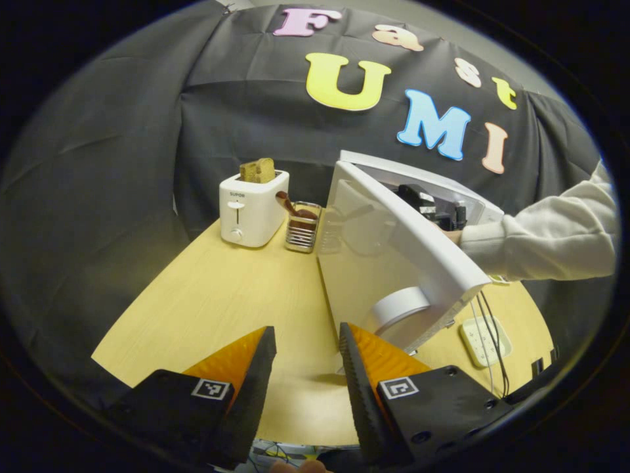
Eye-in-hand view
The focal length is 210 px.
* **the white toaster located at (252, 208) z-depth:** 44 cm
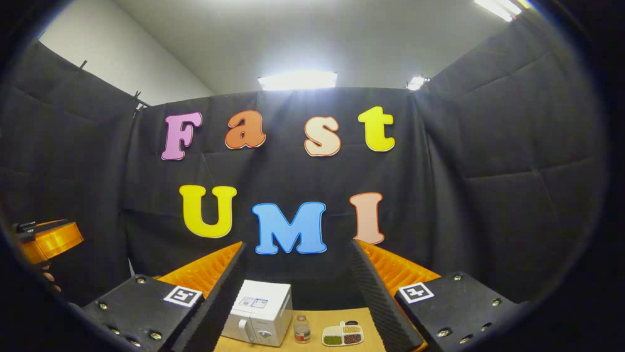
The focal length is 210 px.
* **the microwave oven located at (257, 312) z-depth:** 48 cm
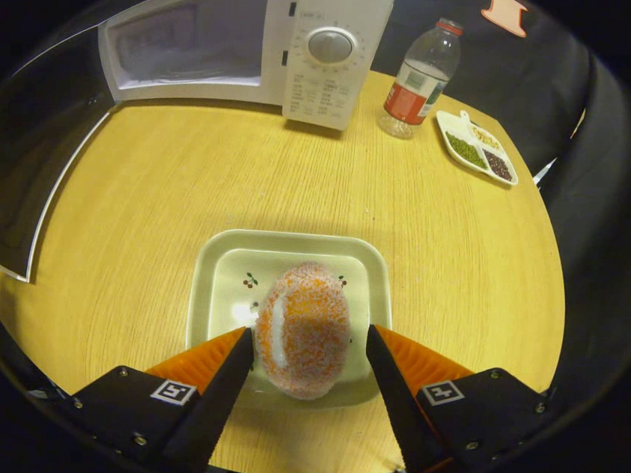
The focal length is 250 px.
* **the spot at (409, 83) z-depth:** 21 cm
